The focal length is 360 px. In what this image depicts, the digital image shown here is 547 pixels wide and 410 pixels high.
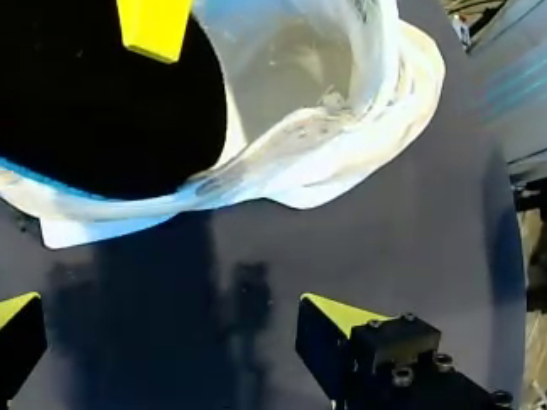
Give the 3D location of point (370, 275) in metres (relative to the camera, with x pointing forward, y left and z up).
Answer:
(0.239, -0.069, -0.049)

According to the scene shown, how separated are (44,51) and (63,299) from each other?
0.543ft

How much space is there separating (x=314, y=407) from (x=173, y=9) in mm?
238

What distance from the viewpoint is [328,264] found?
0.752 ft

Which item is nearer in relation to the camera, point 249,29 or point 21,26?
point 21,26

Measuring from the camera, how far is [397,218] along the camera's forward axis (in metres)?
0.252

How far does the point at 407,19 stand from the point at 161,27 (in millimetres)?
308

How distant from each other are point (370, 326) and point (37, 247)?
0.180 meters

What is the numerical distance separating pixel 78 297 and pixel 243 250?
0.101 meters

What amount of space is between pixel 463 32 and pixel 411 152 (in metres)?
0.926

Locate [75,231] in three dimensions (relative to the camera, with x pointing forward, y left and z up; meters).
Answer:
(0.171, 0.105, -0.017)

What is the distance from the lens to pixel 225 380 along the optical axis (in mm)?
198

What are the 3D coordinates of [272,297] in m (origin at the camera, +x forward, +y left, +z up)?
(0.214, -0.001, -0.056)

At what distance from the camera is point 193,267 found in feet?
0.659

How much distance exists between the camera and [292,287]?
219 mm

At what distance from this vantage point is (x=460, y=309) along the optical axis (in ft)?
0.872

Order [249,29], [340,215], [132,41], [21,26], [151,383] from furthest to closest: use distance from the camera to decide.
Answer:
[340,215]
[151,383]
[249,29]
[132,41]
[21,26]

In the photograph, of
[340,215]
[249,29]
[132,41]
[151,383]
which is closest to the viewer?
[132,41]

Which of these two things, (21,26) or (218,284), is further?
(218,284)

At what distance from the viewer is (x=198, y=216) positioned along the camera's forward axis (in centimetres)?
20.5

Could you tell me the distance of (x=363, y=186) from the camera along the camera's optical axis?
246 millimetres

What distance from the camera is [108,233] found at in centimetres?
18.0

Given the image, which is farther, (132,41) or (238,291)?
(238,291)
